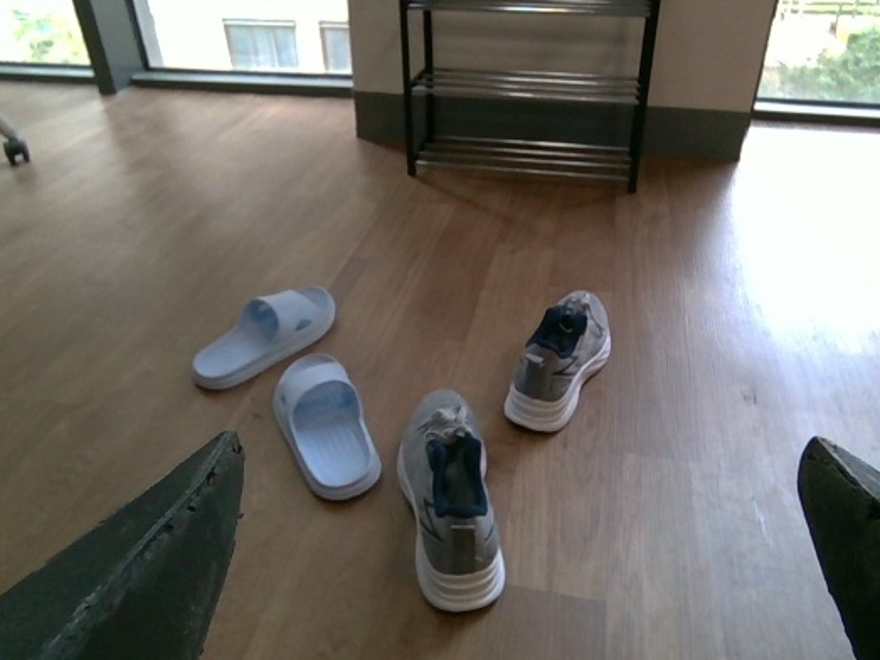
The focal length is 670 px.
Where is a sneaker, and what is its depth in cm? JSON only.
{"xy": [441, 452], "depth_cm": 62.2}
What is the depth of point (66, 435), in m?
0.827
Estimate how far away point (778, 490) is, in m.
0.742
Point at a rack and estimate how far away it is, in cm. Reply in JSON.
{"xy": [429, 85], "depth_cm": 159.2}
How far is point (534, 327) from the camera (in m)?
1.020
